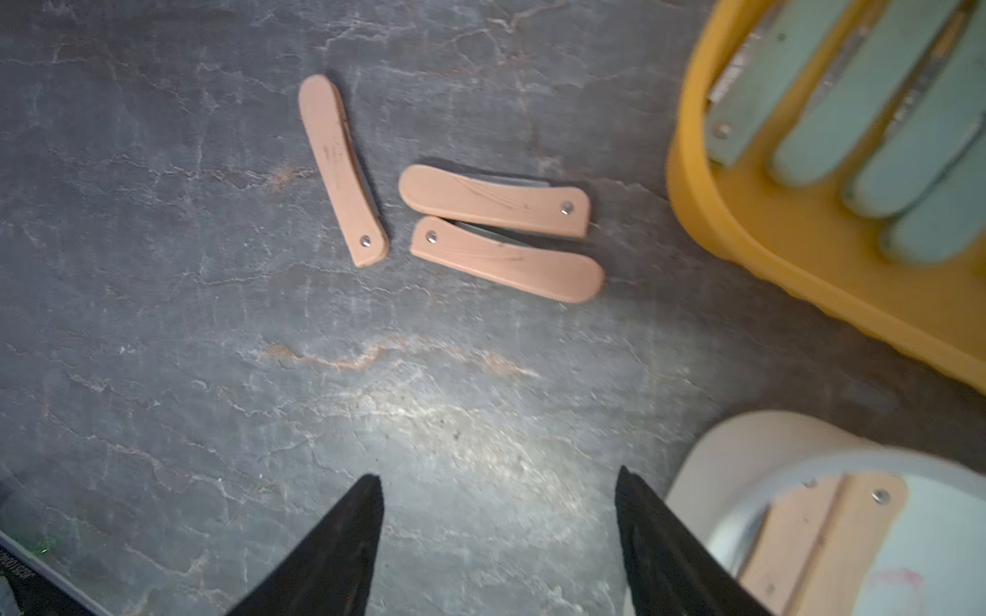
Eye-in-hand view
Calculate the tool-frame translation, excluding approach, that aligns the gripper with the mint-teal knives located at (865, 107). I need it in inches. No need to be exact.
right by 6 inches, up by 4 inches
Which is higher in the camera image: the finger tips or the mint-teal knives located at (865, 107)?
the mint-teal knives located at (865, 107)
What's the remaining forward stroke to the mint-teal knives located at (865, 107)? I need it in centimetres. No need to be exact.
9 centimetres
